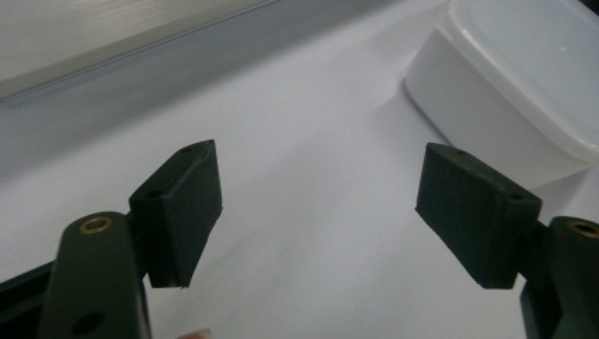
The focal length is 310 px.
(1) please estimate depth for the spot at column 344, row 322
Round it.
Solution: 15 cm.
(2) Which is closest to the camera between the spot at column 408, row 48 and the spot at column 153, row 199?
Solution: The spot at column 153, row 199.
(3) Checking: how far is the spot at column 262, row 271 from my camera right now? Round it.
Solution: 15 cm.
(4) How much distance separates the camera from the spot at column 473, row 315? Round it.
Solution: 16 cm.
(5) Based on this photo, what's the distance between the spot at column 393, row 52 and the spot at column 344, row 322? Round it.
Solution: 20 cm.
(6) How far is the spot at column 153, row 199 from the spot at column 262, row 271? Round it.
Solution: 9 cm.
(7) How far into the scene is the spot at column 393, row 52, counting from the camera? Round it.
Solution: 24 cm.
